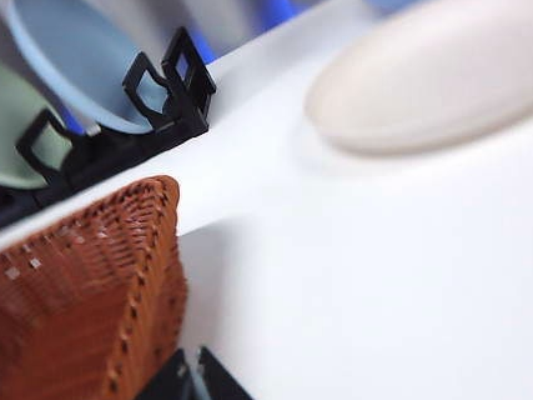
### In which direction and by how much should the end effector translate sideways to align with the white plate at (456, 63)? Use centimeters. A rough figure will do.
19 cm to the right

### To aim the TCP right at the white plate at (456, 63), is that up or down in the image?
Up

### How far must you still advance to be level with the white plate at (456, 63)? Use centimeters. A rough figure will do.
31 cm

